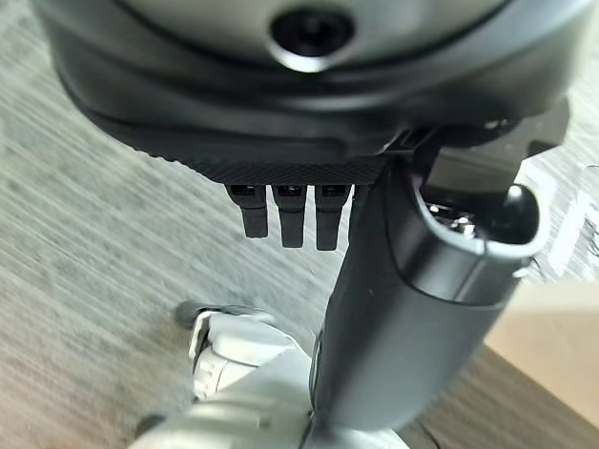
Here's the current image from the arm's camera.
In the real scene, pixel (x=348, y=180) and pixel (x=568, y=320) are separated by 0.480 m, point to point.
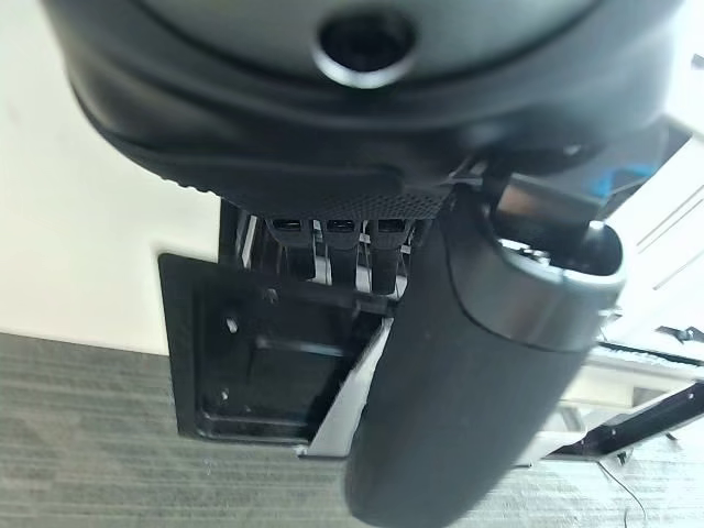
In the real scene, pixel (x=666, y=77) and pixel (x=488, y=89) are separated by 0.025 m, point to point.
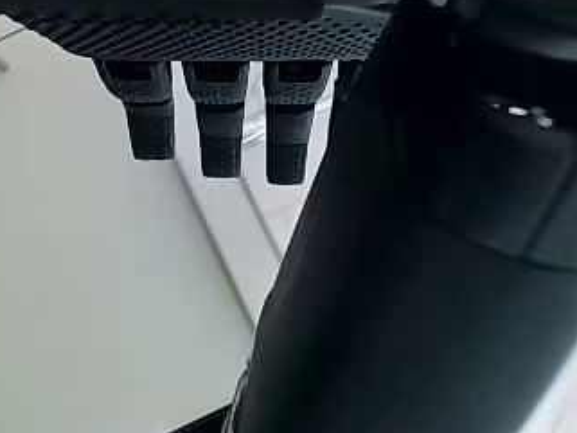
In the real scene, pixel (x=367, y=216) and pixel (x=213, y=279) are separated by 0.441 m, point to point.
